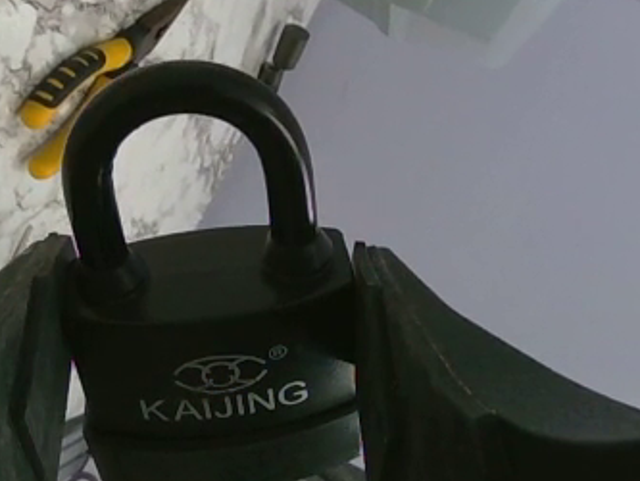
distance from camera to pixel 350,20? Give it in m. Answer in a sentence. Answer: I'd say 0.911 m.
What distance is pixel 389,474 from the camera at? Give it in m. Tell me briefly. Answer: 0.112 m or so.
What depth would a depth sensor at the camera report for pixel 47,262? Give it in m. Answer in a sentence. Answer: It's roughly 0.124 m from the lens.
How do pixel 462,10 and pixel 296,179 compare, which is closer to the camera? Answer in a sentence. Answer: The nearer one is pixel 296,179.
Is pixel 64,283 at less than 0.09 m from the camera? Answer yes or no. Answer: No.
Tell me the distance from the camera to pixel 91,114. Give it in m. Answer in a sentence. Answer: It's about 0.115 m away.
